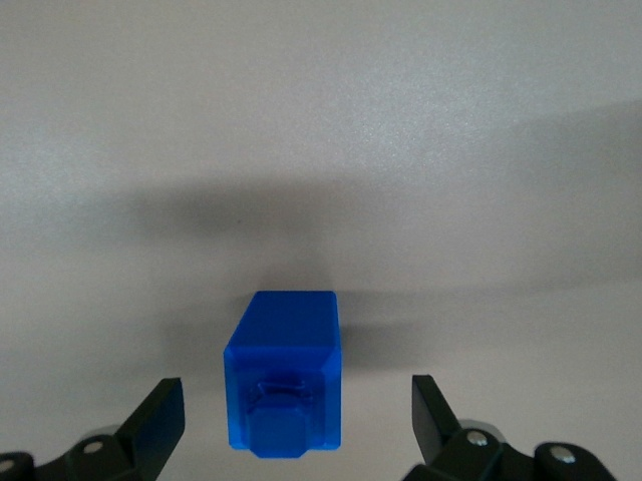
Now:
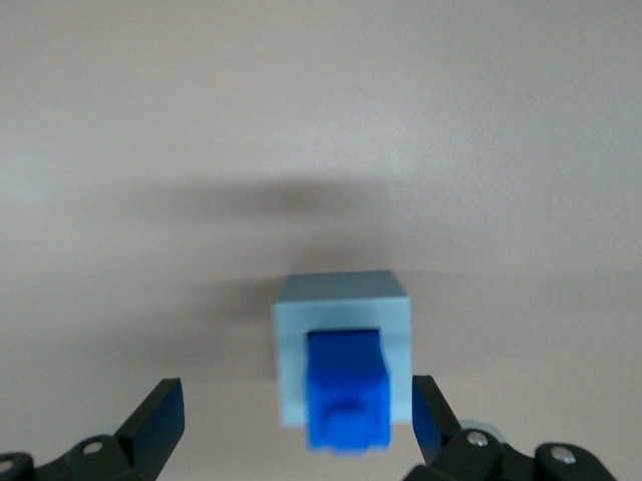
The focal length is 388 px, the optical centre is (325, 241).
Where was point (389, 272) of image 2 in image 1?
out of view
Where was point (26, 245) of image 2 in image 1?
[247, 81]
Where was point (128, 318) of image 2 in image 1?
[426, 197]
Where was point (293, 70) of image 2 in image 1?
out of view
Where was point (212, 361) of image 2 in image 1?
[562, 257]
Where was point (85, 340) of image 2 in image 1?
[351, 244]
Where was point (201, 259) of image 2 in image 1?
[554, 76]
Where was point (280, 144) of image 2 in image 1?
out of view
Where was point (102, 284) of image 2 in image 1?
[382, 140]
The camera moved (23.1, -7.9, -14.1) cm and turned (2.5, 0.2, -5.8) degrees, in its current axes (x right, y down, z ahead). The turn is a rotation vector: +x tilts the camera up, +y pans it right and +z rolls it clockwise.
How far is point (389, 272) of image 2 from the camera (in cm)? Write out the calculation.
Match in image 1: out of view, so can't triangulate
Estimated depth ≈ 33.1 cm
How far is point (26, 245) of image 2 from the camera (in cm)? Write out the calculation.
Match in image 1: (247, 81)
Lens distortion: small
Without the rotation = (247, 81) rotated by (-2.5, -0.2, 5.8) degrees = (262, 93)
Shift in x = 262 - 26 = 236 px
Pixels from centre = 262 - 325 = -63 px
Depth = (focal length · move right - pixels from centre · move ahead) / shift = (388 · 23.1 - (-63) · (-14.1)) / 236 = (8962.8 - 888.3) / 236 = 8074.5 / 236 = 34.2 cm
